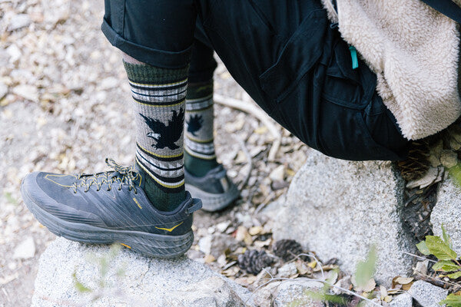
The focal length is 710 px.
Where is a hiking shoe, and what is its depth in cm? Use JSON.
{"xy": [108, 211], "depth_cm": 123.7}
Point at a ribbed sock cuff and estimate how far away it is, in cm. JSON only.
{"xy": [154, 73], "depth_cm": 110.2}
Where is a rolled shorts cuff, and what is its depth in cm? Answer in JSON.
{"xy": [147, 51], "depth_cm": 107.4}
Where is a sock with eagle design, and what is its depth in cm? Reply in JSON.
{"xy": [159, 131], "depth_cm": 116.6}
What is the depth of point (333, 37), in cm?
107.9
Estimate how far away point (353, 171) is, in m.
1.31
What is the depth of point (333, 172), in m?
1.35
